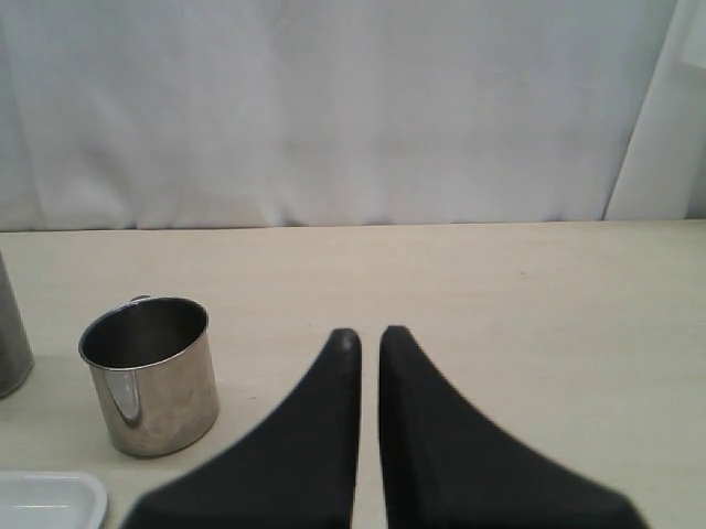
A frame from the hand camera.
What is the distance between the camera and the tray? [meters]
About 0.344 m.
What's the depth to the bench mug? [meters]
About 0.343 m.
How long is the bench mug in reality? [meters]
About 0.114 m.
